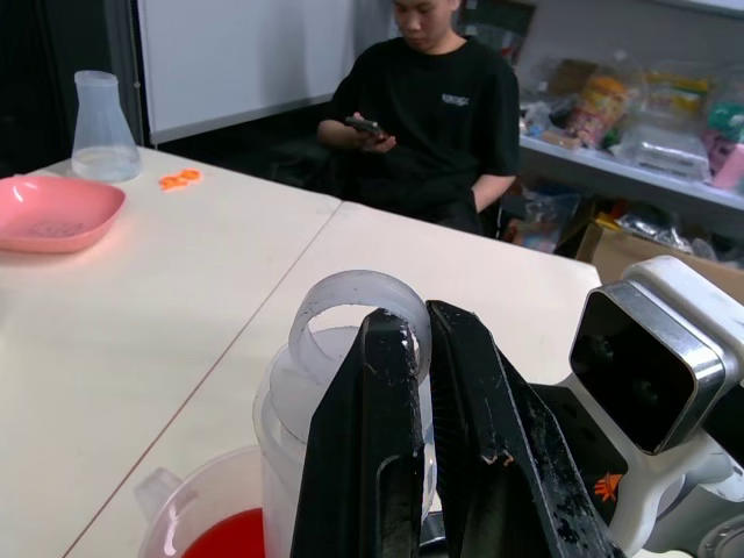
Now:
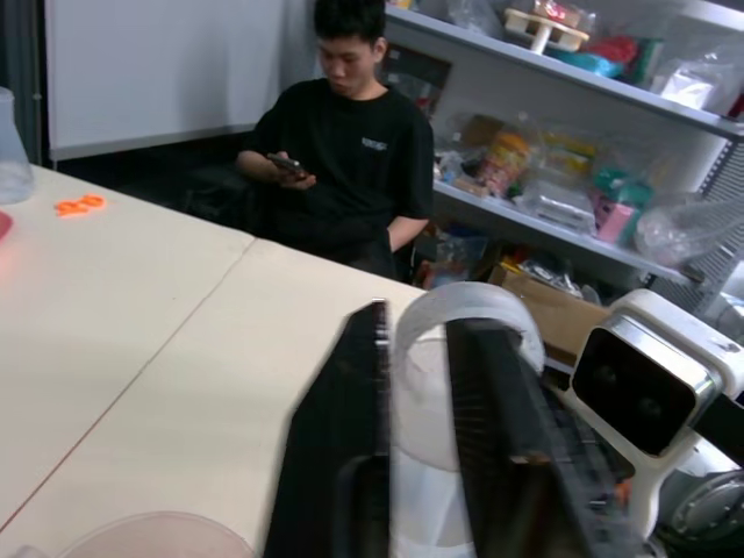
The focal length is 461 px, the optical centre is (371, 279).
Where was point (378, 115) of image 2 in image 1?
[458, 69]
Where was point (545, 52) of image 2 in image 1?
out of view
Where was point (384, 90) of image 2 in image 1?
[462, 41]
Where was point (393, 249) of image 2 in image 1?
[479, 209]
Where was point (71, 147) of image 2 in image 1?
[168, 130]
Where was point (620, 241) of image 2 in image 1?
[739, 186]
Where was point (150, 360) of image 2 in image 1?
[252, 316]
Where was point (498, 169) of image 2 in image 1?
[591, 117]
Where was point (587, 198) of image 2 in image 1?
[699, 140]
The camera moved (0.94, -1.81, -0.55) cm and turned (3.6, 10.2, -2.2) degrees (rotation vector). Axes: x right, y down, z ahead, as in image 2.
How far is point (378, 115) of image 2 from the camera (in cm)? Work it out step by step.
Match in image 1: (458, 69)
Lens distortion: small
Without the rotation = (458, 69) rotated by (-3.6, -10.2, 2.2) degrees = (381, 108)
Parallax in y = 108 - 115 = -7 px, too small to triangulate
Depth: about 119.3 cm
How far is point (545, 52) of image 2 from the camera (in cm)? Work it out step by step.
Match in image 1: out of view, so can't triangulate
Depth: about 142.0 cm
